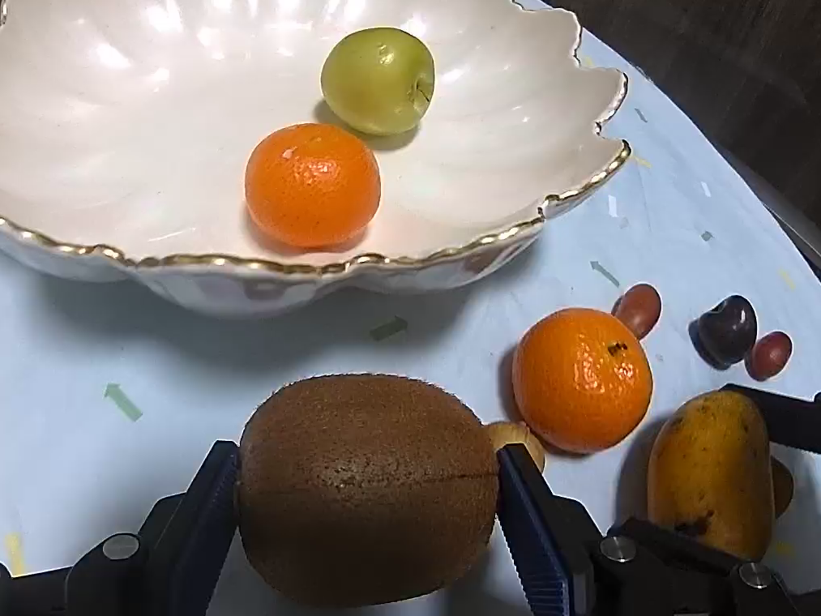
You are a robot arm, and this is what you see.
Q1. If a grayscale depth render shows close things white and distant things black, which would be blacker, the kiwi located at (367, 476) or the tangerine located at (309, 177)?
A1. The tangerine.

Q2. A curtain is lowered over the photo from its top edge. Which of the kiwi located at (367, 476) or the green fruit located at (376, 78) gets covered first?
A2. The green fruit.

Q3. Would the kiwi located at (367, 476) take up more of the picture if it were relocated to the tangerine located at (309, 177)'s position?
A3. No.

